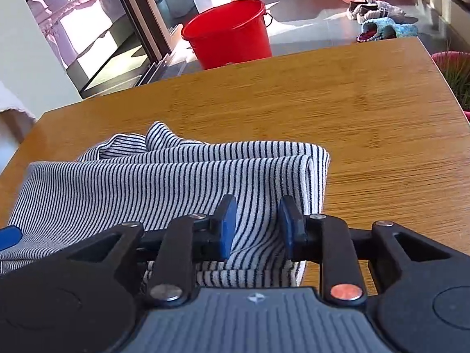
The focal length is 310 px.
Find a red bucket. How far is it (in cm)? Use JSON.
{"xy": [226, 34], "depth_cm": 101.4}
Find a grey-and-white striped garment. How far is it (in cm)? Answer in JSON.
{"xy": [160, 177], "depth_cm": 16.5}
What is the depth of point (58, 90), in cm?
80.5
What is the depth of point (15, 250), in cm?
18.4
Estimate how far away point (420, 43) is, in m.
0.29
